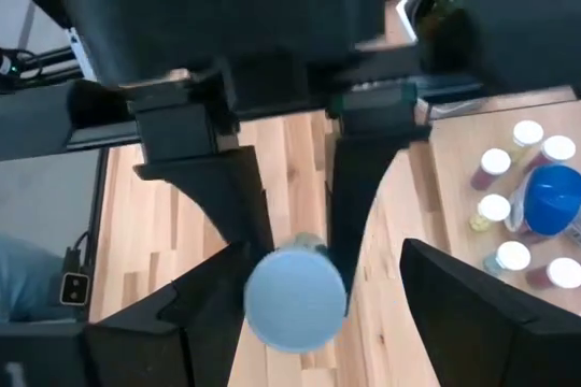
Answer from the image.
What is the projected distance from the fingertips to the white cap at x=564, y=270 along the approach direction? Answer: 6.6 in
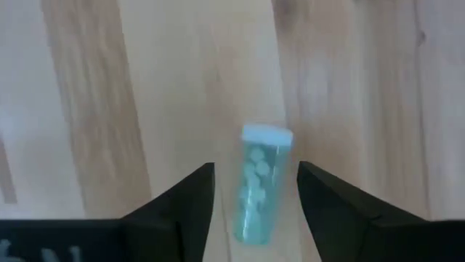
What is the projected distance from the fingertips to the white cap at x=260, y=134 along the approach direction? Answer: 0.9 in
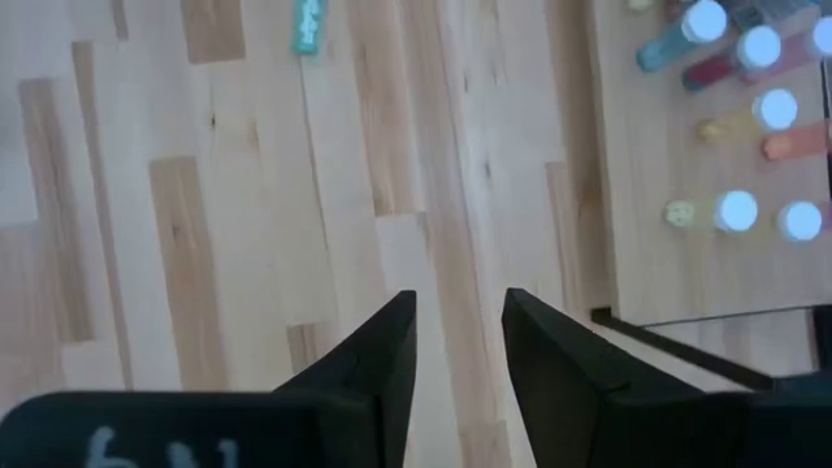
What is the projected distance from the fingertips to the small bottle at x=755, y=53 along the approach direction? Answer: 8.2 in
